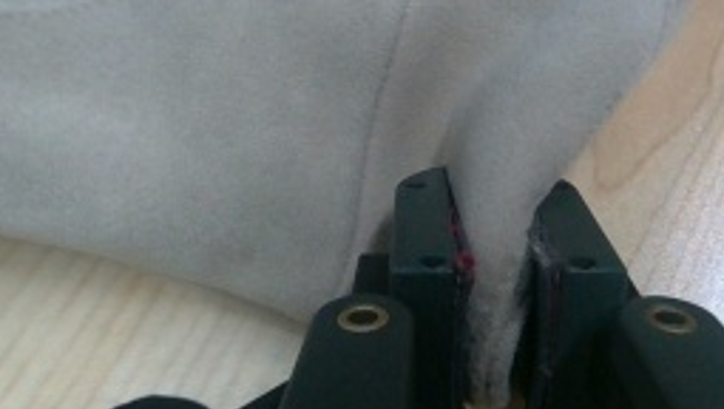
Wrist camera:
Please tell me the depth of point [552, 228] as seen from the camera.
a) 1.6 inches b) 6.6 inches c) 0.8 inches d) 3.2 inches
d)
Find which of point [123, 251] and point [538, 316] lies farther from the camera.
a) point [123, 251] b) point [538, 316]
a)
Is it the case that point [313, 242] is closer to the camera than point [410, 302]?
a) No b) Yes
a)
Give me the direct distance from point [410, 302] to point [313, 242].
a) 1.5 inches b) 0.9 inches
a)
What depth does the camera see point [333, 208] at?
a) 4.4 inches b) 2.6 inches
a)
